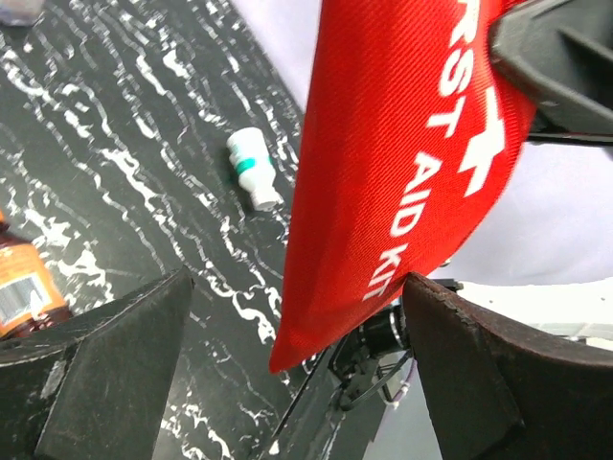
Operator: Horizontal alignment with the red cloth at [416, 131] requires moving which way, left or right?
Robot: right
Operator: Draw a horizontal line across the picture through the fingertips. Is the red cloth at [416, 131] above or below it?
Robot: above
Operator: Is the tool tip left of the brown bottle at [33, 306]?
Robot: nope
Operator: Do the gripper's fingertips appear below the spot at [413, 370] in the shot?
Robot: nope
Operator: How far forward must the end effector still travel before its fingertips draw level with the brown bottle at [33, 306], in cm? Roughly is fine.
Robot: 3 cm
